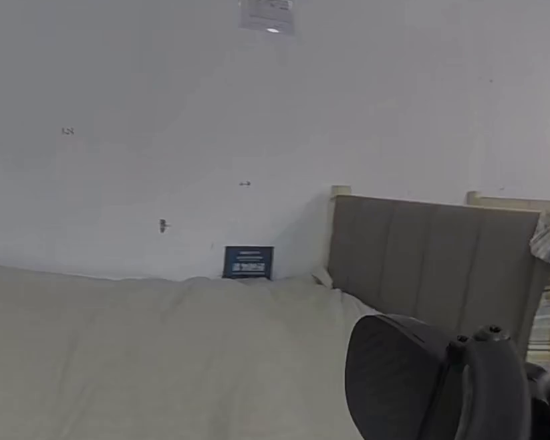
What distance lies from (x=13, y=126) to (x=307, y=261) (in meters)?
1.13

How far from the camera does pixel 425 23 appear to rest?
157.4 cm

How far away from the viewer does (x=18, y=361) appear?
1.678 feet

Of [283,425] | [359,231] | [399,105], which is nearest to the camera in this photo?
[283,425]

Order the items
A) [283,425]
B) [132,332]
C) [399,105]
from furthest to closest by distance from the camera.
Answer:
[399,105] → [132,332] → [283,425]

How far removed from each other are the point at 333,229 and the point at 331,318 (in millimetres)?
444

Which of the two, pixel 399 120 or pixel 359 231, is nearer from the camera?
pixel 359 231

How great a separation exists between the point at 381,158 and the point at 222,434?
1260 mm

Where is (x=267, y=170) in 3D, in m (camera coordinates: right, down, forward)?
(-0.024, -0.169, 1.332)

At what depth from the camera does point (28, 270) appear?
971mm

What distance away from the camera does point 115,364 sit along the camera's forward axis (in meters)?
0.60

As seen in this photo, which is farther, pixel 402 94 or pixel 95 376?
pixel 402 94

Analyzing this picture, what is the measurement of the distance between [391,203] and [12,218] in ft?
3.79

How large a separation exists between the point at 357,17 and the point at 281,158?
27.14 inches

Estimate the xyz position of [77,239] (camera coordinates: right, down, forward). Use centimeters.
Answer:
(-62.2, 8.2, 110.7)

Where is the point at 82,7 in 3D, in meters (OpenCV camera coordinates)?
(-0.615, -0.707, 1.005)

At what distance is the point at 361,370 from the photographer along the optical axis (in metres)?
0.10

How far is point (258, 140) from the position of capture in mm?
1306

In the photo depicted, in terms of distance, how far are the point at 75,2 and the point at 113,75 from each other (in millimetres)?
306

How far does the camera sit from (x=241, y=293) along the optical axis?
3.724 feet

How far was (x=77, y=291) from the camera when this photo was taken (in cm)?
90.9

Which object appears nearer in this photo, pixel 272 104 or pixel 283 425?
pixel 283 425

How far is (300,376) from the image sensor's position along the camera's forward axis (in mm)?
669
